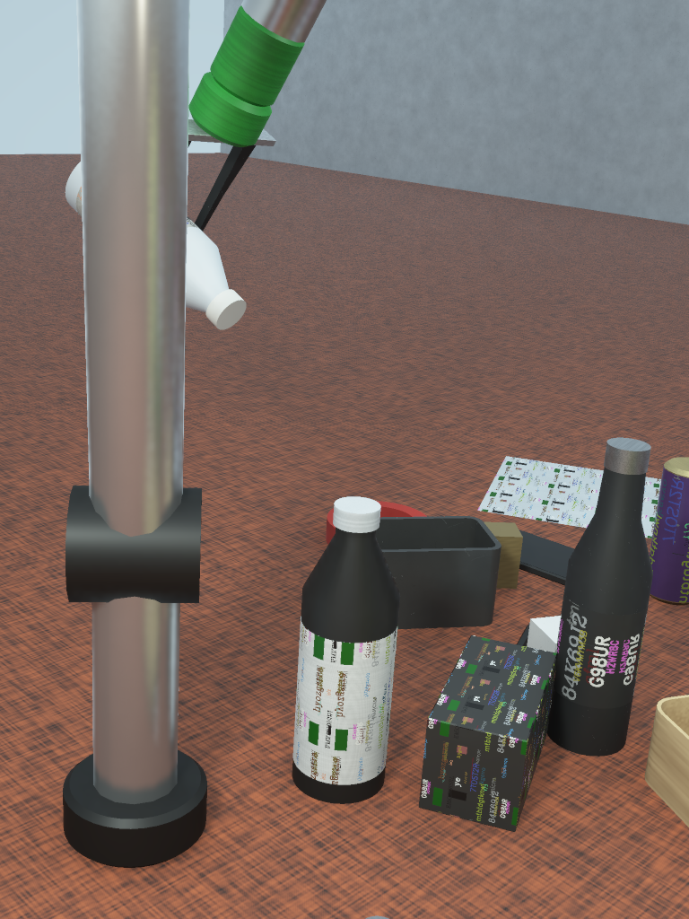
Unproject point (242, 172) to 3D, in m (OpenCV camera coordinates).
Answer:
(-0.436, -1.228, 4.936)

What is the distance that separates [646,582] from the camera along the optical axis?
2.652 ft

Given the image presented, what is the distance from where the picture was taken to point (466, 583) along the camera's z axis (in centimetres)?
101.3

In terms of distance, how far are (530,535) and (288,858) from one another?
0.581m

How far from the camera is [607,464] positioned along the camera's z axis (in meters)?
0.797

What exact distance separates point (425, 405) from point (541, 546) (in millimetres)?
538

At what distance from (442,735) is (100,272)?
37.3 cm

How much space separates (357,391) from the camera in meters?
1.745

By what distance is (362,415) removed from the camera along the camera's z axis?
5.350 feet

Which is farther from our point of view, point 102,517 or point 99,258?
point 102,517

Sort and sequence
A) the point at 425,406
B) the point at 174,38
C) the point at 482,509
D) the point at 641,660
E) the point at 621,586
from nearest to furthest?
the point at 174,38, the point at 621,586, the point at 641,660, the point at 482,509, the point at 425,406

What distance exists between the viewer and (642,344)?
2.191m

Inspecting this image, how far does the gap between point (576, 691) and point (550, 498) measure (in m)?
0.540

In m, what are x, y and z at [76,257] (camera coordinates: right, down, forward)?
(-0.629, -0.475, 2.705)

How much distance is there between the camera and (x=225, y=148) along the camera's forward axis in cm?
584.2

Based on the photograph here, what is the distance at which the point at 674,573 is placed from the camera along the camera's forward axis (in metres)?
1.085

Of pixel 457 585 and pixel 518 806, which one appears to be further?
pixel 457 585
